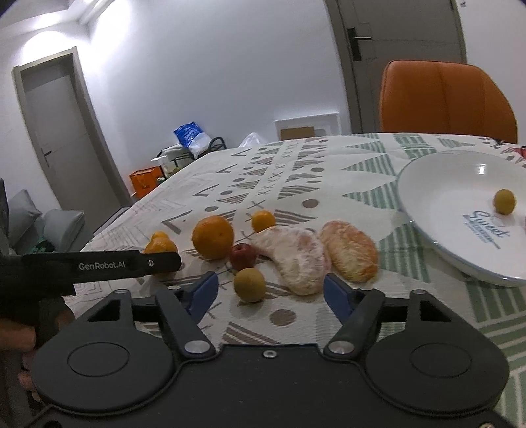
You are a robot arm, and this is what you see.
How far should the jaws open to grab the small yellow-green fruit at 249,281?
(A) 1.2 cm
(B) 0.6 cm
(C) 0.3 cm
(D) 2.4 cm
D
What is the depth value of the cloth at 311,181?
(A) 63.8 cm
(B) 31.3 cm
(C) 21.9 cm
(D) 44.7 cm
B
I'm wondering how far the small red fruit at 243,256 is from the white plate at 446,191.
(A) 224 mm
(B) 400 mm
A
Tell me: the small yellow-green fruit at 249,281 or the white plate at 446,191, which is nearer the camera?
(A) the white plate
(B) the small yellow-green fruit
B
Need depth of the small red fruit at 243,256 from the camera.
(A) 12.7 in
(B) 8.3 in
B
